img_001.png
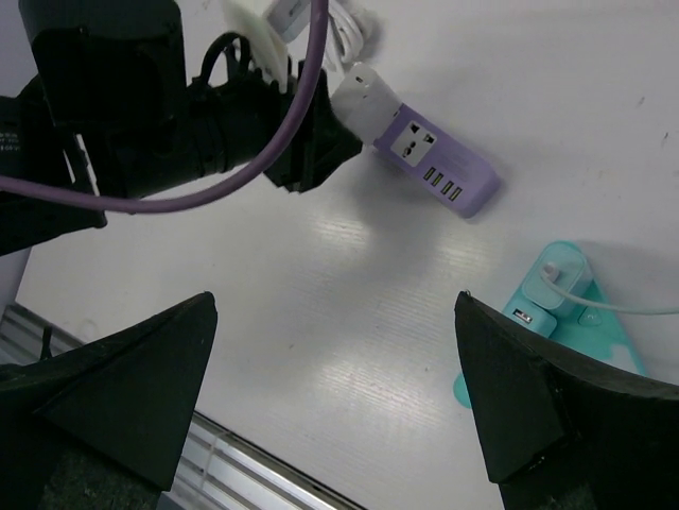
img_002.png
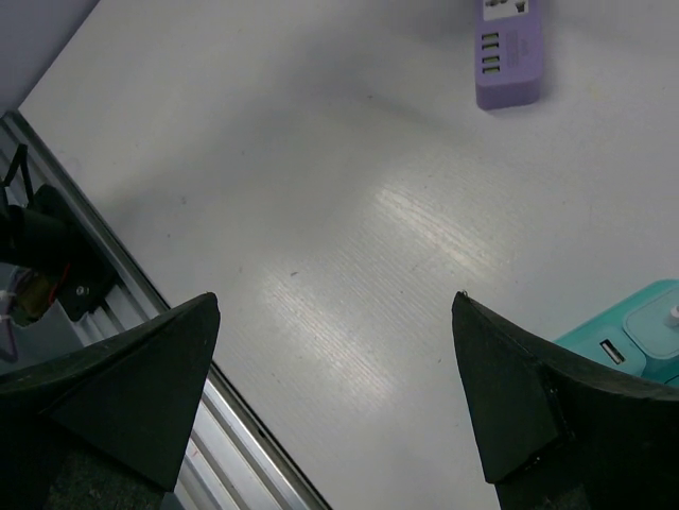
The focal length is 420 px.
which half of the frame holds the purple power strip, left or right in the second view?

right

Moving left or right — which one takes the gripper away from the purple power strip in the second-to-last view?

left

